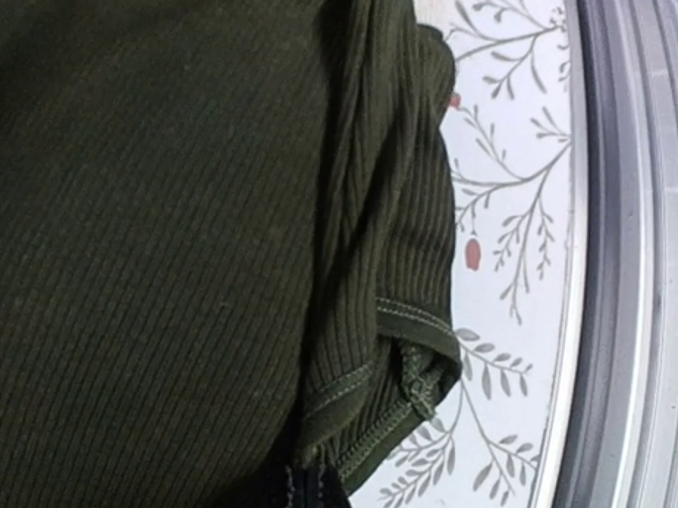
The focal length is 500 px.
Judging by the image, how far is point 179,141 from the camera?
97mm

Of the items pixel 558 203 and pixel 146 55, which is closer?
pixel 146 55

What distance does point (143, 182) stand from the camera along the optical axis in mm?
92

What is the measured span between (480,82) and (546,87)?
33 mm

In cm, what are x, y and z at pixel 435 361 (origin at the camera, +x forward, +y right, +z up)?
(11.4, 2.3, -2.5)

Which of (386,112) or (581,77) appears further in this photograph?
(581,77)

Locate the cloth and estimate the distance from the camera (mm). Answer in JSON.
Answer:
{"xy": [90, 225], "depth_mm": 86}

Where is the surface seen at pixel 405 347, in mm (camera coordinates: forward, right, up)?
(109, 15, -21)

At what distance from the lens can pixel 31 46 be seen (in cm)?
8.5

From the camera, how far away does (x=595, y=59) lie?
17.9 centimetres

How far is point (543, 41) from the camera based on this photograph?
0.16 metres

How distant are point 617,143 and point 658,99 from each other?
51 millimetres

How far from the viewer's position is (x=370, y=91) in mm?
114

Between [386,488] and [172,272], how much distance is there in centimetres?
6.9

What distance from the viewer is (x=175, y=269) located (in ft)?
0.30

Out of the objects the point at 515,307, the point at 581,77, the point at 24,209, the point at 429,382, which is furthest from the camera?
the point at 581,77

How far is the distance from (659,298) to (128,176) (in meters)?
0.18

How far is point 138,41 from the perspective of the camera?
0.10 metres
